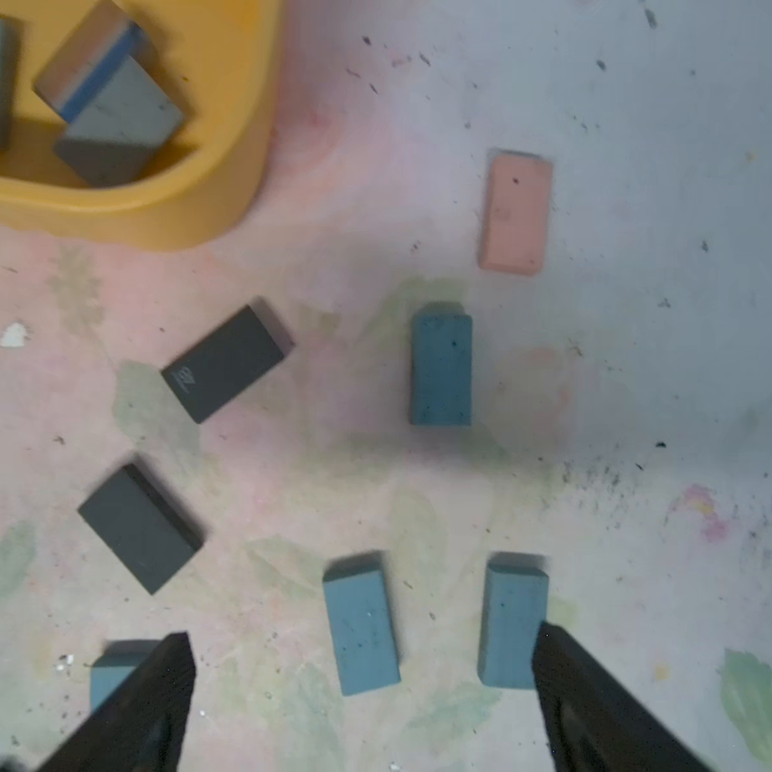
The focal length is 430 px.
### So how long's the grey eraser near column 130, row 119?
Approx. 1.8 inches

